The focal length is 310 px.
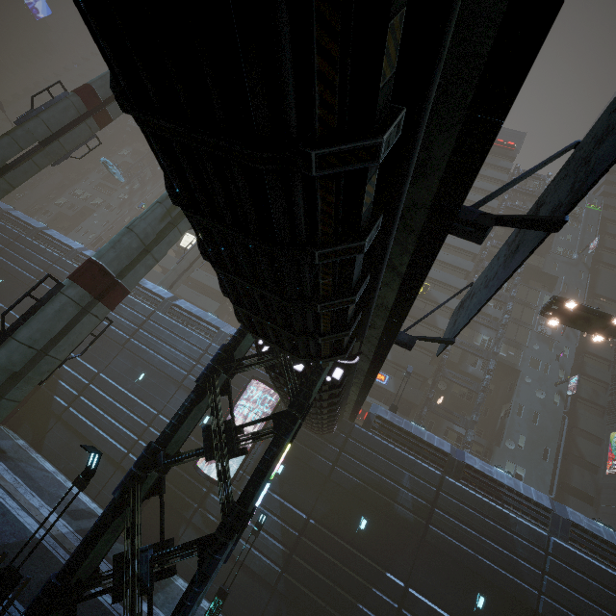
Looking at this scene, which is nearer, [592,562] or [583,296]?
[592,562]

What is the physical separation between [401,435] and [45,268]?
110 feet

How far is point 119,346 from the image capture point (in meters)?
24.2

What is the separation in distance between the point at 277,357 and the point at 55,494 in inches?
716

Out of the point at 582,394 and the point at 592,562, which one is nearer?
the point at 592,562

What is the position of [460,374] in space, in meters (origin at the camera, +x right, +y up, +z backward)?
(15.97, -7.00, -32.25)

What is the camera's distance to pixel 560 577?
16.2m

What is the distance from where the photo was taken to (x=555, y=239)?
140 feet

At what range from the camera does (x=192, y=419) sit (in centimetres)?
872

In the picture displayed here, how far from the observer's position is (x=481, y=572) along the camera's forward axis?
53.9 ft

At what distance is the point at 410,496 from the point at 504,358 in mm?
23929

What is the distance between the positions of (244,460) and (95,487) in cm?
965

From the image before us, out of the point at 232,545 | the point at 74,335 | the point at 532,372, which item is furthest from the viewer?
the point at 532,372

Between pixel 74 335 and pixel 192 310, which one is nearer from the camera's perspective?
pixel 74 335

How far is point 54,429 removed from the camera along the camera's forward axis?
838 inches

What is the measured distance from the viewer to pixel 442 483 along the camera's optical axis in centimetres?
1850

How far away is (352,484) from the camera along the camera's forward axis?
18.7 metres

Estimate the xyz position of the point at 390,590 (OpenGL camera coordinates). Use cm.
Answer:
(434, -1489, -1623)

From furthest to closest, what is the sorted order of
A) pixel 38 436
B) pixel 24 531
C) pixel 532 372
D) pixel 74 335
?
pixel 532 372
pixel 38 436
pixel 24 531
pixel 74 335

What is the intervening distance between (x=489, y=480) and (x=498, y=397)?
21511 millimetres

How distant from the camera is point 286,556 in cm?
1712

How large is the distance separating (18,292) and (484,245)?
50.6m

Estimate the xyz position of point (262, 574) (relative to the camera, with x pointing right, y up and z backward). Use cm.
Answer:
(-250, -1453, -1681)
